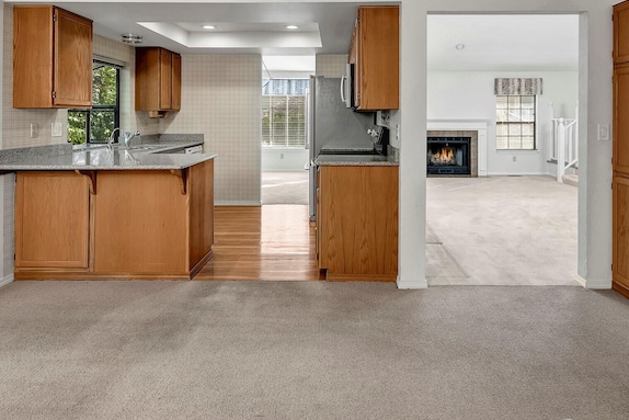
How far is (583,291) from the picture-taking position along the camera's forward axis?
3.95 metres

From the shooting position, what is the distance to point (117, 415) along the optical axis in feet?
7.00

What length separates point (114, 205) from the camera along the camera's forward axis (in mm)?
4182

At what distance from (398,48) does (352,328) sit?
2086 millimetres

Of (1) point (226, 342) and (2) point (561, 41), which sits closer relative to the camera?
(1) point (226, 342)

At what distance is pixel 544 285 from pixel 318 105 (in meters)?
3.75

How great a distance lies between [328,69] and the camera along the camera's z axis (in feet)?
25.1

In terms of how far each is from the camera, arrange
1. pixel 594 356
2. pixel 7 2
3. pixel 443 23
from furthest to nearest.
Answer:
pixel 443 23
pixel 7 2
pixel 594 356

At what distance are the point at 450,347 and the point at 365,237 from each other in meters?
1.46

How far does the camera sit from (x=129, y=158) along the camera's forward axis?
181 inches

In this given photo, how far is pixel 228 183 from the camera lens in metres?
8.30

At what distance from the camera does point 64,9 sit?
4.26m

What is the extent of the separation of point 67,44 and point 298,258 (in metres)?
2.54

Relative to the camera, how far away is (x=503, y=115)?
12.9 m

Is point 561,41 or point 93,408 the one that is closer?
point 93,408

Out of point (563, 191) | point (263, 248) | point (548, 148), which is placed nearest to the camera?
point (263, 248)

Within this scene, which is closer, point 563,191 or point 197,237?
point 197,237

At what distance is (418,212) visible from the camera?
403 centimetres

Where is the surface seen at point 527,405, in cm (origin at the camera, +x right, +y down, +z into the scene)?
(84, 77, 223)

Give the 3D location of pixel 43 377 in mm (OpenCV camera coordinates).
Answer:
(-1188, 735, 2465)

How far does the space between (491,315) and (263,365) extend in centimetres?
153

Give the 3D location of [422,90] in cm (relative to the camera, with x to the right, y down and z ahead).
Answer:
(75, -83, 395)

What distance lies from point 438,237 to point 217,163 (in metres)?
3.71
